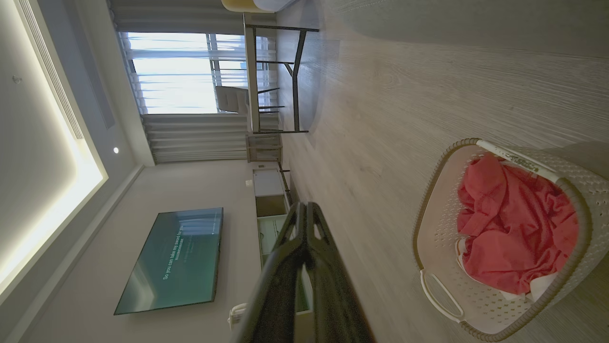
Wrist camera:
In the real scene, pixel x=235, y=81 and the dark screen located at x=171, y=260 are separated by 2.91 m, point to point.
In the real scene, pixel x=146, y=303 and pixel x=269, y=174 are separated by 1.78 m, point to point.
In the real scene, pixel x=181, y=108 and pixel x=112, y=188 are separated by 1.61 m, point to point.
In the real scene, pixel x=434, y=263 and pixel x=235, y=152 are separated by 4.23 m, point to point.
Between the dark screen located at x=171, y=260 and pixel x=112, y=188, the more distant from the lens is pixel x=112, y=188.
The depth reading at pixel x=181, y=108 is 3.97 m.
